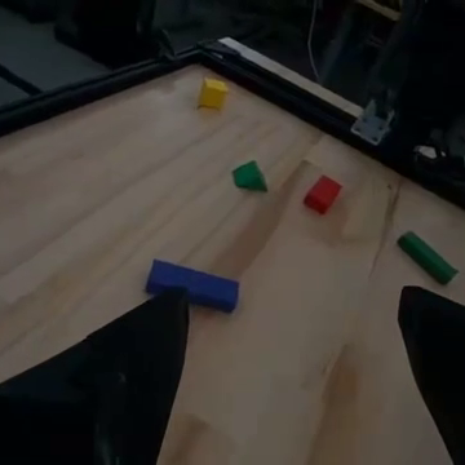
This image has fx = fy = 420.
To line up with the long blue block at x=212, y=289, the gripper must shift left.
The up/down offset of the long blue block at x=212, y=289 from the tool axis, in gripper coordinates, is 10.4 cm down.
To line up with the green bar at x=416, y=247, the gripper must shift right.
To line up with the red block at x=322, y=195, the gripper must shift right.
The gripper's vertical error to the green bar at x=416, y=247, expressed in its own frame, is 13.0 cm down.
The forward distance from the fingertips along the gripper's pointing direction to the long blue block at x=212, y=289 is 21.2 cm.
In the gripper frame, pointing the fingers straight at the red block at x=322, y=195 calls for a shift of 6.4 cm right and 7.3 cm down.
